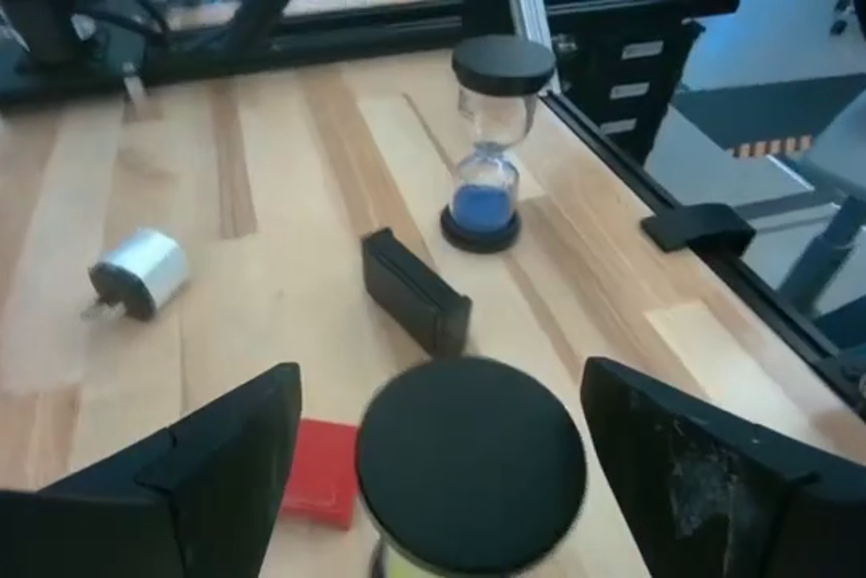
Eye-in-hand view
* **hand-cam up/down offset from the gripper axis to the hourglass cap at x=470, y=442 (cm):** 0.5 down
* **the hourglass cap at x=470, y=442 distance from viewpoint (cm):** 9.9
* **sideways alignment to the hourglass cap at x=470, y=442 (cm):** 0.3 to the right
